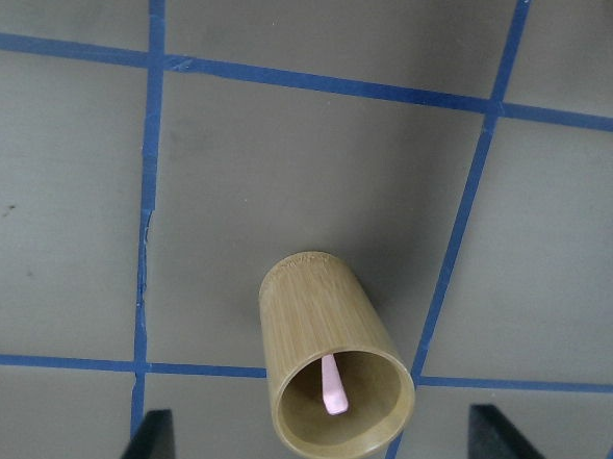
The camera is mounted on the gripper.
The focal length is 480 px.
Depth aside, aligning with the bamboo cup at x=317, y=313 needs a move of 9 mm right and 0 mm up.
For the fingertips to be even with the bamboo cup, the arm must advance 130 mm.
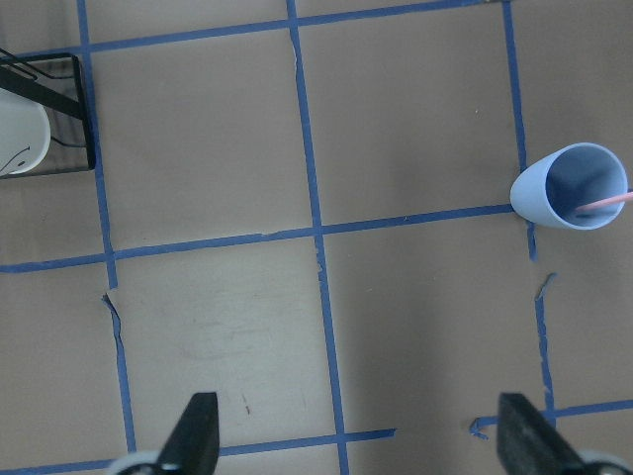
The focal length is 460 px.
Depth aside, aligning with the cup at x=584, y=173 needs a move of 254 mm right and 89 mm up.
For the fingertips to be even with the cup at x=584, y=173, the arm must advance 318 mm.
